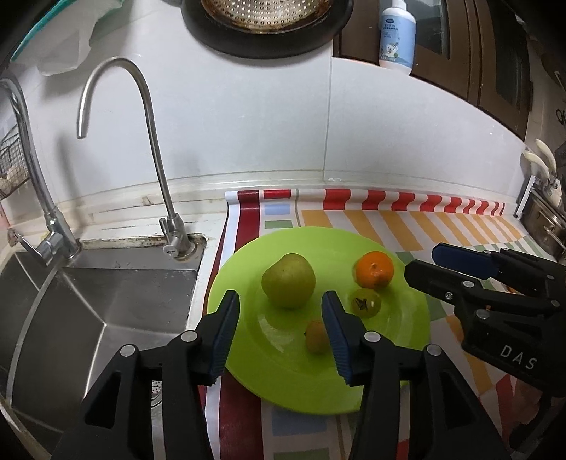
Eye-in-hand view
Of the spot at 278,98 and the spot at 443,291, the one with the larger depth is the spot at 278,98.
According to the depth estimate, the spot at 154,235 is 31.3 cm from the camera.
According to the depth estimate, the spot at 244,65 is 22.3 cm from the camera.
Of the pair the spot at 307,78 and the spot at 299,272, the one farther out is the spot at 307,78.
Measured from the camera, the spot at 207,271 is 25.5 cm away.
